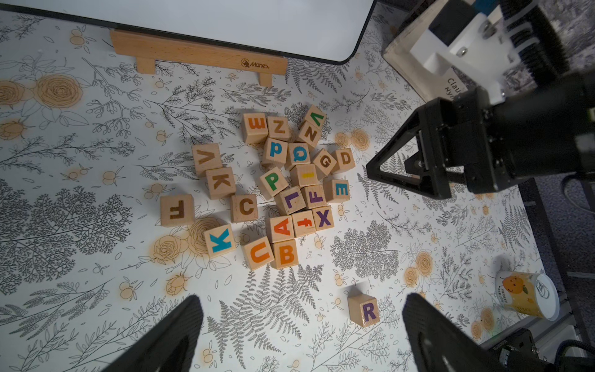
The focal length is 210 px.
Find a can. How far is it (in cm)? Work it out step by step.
Location: (525, 291)
Endpoints: (522, 313), (532, 273)
Size in the image = √((532 - 522)² + (313 - 273)²) = 41 px
True size ≈ 7.5 cm
Depth = focal length × true size / size in the image = 210 × 7.5 / 41 = 38.4 cm
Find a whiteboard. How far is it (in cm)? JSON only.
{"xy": [306, 28], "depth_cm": 28.2}
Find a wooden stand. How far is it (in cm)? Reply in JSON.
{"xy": [149, 48], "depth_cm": 23.0}
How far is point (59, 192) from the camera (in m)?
0.217
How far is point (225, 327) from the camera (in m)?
0.246
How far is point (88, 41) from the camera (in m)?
0.256
